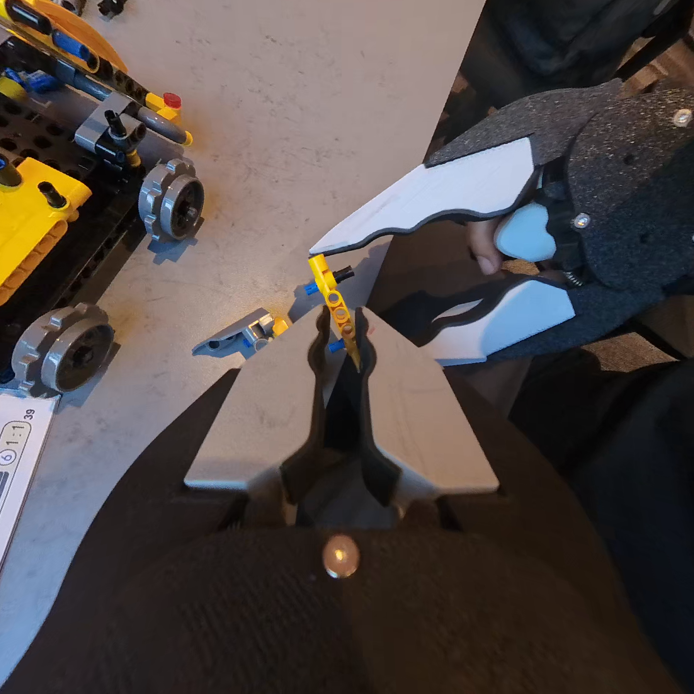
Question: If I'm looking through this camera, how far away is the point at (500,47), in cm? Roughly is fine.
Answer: Its depth is about 70 centimetres.

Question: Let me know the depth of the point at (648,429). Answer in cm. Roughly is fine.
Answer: 22 centimetres or so.

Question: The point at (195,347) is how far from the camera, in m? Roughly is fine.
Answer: I'd estimate 0.15 metres.

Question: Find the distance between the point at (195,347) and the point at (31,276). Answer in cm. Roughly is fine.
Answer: It's about 6 centimetres.

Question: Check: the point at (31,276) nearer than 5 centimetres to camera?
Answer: No.

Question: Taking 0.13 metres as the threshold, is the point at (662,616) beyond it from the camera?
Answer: Yes.

